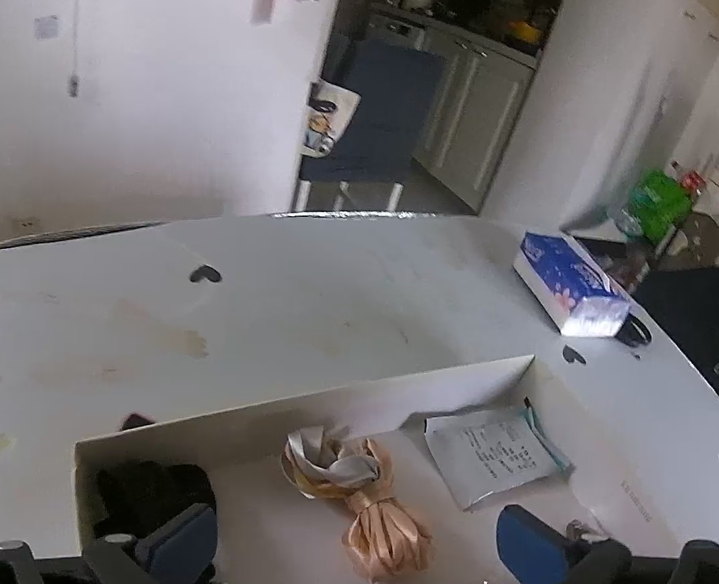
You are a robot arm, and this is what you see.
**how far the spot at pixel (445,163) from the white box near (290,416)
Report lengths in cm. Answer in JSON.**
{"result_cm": 237.0}

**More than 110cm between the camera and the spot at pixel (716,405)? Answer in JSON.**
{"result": false}

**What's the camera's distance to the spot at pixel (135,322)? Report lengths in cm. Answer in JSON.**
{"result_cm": 35.6}

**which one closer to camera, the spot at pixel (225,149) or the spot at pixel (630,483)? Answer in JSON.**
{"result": "spot at pixel (630,483)"}

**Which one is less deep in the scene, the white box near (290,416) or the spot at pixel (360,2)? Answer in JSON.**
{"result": "white box near (290,416)"}

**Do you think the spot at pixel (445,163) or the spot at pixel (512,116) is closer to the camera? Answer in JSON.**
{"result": "spot at pixel (512,116)"}

